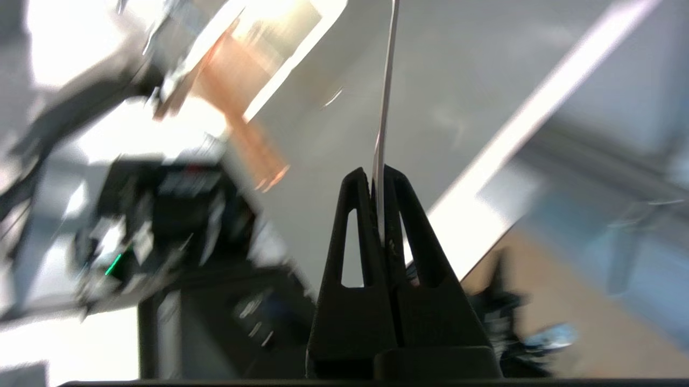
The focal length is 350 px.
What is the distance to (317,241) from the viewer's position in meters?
0.283

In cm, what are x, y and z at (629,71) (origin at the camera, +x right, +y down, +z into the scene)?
(35.2, -15.4, 42.3)

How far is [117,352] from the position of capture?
15.97 inches

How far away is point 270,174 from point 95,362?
1.048 ft

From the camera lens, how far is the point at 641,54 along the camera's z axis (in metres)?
0.390

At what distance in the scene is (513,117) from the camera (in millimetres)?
210

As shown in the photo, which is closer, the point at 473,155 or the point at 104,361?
the point at 473,155

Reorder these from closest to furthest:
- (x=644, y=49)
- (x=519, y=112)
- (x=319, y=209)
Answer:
(x=519, y=112) → (x=319, y=209) → (x=644, y=49)

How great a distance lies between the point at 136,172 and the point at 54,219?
0.148m

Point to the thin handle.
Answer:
(384, 97)

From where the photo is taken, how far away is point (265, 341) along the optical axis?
1.316 feet

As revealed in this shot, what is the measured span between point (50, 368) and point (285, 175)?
33.7cm

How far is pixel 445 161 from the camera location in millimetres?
230

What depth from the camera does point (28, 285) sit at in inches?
24.51

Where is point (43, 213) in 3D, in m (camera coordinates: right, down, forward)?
(-0.508, 0.028, 0.588)

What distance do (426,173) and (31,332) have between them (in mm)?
433

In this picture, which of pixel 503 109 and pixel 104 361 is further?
pixel 104 361

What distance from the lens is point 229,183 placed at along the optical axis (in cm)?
76.3
